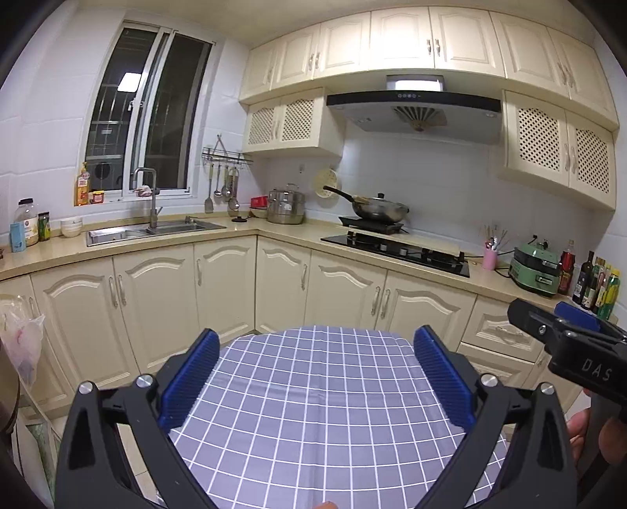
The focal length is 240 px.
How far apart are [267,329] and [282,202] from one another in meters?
0.874

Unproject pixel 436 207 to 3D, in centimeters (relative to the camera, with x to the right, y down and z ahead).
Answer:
(74.4, -33.4, 132.3)

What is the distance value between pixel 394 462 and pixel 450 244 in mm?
1213

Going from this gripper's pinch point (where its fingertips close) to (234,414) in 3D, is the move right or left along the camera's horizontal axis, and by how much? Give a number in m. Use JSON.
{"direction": "left", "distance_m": 0.123}

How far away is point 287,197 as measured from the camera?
65.27 inches

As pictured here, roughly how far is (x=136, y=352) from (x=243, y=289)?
0.752 m

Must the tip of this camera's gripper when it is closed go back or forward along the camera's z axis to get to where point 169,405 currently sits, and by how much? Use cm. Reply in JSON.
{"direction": "back", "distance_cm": 6.9}

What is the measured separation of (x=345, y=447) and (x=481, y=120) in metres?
1.297

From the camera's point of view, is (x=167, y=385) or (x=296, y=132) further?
(x=296, y=132)

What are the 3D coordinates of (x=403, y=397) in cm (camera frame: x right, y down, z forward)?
(15.9, 24.3, 36.5)

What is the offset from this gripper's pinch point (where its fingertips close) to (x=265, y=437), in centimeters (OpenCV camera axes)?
(-7.0, 21.2, 13.8)

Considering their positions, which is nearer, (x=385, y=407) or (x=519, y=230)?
(x=385, y=407)

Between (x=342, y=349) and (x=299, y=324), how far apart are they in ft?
2.848

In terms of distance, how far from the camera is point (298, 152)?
63.87 inches

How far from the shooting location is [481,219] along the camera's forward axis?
1.167m

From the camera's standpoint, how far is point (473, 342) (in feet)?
2.686

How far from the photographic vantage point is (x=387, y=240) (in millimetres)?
1119

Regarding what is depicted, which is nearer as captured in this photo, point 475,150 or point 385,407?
point 385,407

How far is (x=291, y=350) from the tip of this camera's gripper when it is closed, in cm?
38.8

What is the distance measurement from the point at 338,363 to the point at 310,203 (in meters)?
1.540

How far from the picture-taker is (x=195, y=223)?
1.413 metres

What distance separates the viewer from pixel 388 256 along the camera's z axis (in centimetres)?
105.2

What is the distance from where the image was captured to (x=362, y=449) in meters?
0.260

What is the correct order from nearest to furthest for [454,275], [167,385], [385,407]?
[167,385] → [385,407] → [454,275]

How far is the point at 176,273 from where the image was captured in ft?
3.386

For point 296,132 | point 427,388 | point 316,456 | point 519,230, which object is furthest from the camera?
point 296,132

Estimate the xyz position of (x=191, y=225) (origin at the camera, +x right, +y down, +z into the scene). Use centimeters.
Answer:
(-75.8, -22.3, 133.3)
